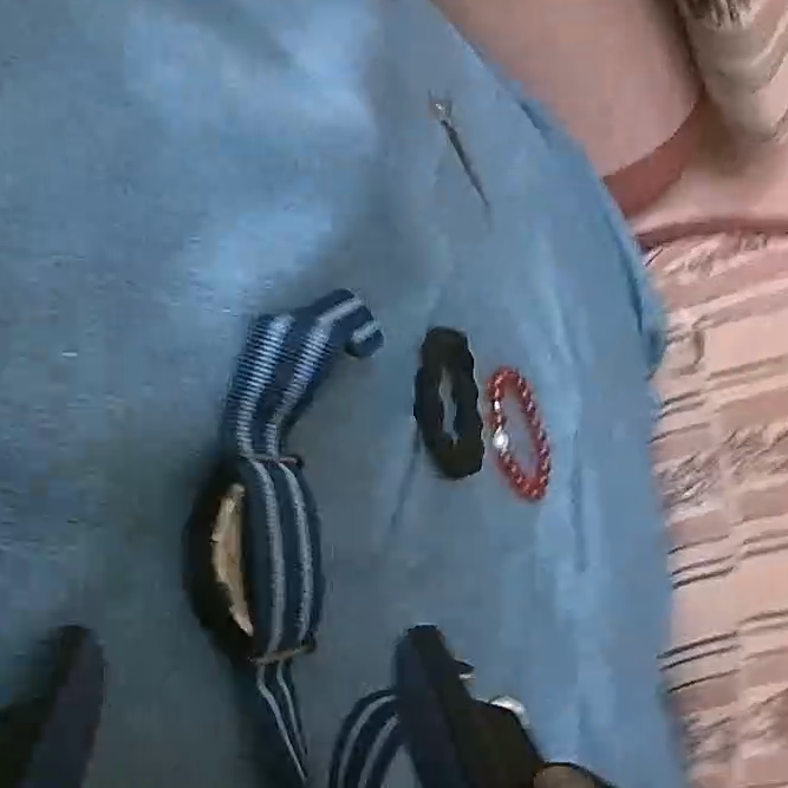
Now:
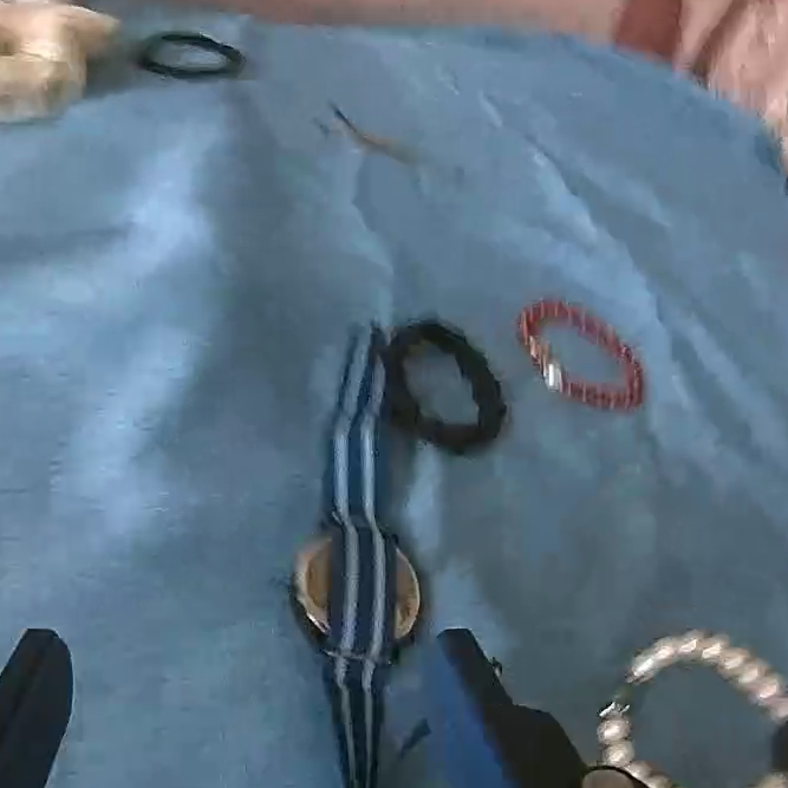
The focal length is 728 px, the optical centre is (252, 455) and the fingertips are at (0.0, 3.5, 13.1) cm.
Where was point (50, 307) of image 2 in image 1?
[209, 82]
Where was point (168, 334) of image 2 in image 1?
[314, 202]
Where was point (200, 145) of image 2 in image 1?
[360, 31]
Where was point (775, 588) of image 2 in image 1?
[564, 706]
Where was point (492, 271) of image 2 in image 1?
[492, 319]
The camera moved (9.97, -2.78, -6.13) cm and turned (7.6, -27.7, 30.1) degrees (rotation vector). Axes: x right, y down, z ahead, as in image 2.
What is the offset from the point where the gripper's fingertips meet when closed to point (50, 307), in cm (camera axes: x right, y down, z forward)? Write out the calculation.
In image 1: (209, 82)
Lens distortion: significant, but it mostly cancels in the depth
Corrected for the turn = (209, 82) rotated by (-7.6, 27.7, -30.1) degrees = (394, 164)
Shift in x = 394 − 50 = 344 px
Pixels from centre = 394 − 252 = 142 px
Depth = (focal length × move right − pixels from centre × move ahead) / shift = (728 × 9.97 − 142 × (-6.13)) / 344 = (7258.16 − (-870.46)) / 344 = 8128.62 / 344 = 23.6 cm
Right of the camera ≈ -6.8 cm
Down from the camera ≈ -5.0 cm
Offset = (right, down, depth) − fingertips = (-6.8, -5.0, 23.6) − (0.0, 3.5, 13.1) = (-6.8, -8.5, 10.5) cm
If I closed now, would that point be between the fingertips? no
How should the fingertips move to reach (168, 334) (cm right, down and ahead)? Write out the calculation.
In image 1: (314, 202)
Lens distortion: small
Corrected for the turn = (314, 202) rotated by (-7.6, 27.7, -30.1) degrees = (552, 187)
Shift in x = 552 − 168 = 384 px
Pixels from centre = 552 − 252 = 300 px
Depth = (focal length × move right − pixels from centre × move ahead) / shift = (728 × 9.97 − 300 × (-6.13)) / 384 = (7258.16 − (-1839)) / 384 = 9097.16 / 384 = 23.7 cm
Right of the camera = (x − centre x) × depth / focal length = (168 − 252) × 23.7 / 728 = -2.7 cm
Down from the camera = (y − centre y) × depth / focal length = (334 − 455) × 23.7 / 728 = -3.9 cm
Offset = (right, down, depth) − fingertips = (-2.7, -3.9, 23.7) − (0.0, 3.5, 13.1) = (-2.7, -7.4, 10.6) cm
If I closed now, would that point be between the fingertips? no
